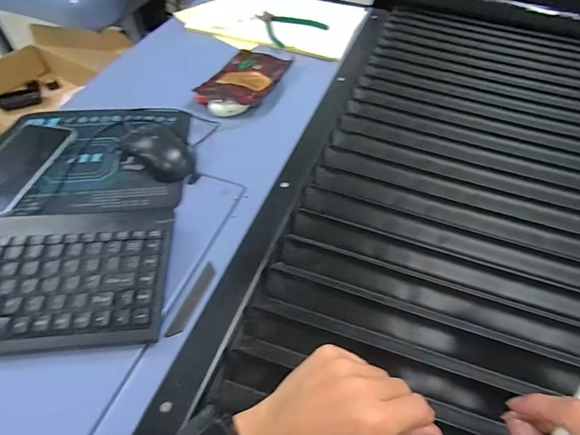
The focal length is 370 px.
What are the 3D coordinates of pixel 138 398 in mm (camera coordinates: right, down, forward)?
(-127, 153, 326)

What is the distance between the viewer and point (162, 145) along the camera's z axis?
494 millimetres

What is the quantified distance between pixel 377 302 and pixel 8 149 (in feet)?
1.65

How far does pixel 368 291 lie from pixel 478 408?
0.15m

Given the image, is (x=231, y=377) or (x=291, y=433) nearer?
(x=291, y=433)

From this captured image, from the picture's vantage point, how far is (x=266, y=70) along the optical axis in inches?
25.37

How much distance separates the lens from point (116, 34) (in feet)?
4.15

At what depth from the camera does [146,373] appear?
0.34 metres

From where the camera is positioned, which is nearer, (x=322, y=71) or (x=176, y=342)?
(x=176, y=342)

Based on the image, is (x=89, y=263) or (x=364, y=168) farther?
(x=364, y=168)

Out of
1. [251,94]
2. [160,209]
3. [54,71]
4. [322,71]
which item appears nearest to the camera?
[160,209]

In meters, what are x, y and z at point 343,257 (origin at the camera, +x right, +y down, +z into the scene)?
(0.063, 0.047, 0.434)

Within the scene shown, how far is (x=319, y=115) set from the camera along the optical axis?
0.58m

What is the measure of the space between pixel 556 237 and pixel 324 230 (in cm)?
28.9

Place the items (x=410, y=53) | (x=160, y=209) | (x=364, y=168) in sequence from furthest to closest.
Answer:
(x=410, y=53), (x=364, y=168), (x=160, y=209)

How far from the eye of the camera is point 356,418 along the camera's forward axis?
0.751ft

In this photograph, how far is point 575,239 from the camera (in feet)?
1.45

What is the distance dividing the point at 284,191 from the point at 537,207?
13.42 inches

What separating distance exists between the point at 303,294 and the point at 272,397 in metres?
0.14

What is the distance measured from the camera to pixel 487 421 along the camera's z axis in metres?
0.32

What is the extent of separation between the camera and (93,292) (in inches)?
14.45

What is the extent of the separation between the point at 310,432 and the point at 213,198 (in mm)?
302

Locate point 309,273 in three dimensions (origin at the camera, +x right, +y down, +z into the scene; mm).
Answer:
(23, 63, 421)
